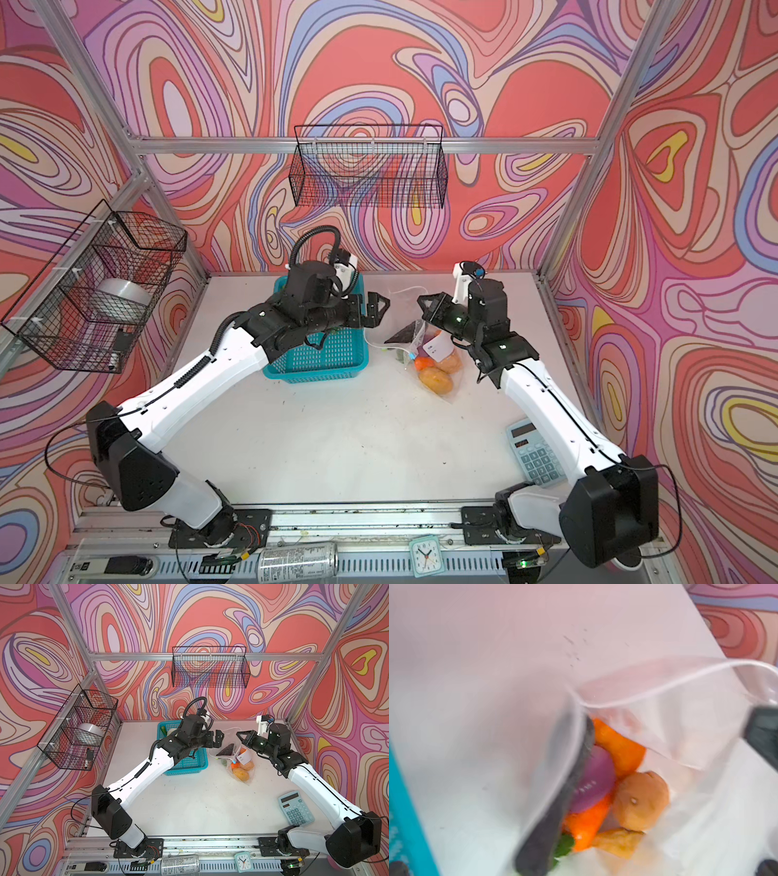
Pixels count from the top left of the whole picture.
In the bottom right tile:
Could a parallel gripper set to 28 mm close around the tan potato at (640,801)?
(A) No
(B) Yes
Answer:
A
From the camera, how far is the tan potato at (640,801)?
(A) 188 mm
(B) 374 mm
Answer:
B
